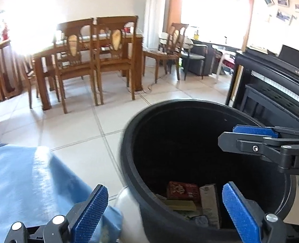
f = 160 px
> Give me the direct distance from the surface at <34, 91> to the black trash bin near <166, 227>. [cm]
~330.0 centimeters
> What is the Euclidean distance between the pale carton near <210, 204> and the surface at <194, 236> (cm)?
~28.5 centimeters
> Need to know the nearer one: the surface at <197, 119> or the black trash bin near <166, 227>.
The black trash bin near <166, 227>
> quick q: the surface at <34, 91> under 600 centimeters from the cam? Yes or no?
Yes
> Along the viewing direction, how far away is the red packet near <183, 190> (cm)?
~42.4 centimeters
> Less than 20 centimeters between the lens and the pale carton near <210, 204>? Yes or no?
No
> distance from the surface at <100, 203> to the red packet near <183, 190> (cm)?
~37.9 centimeters
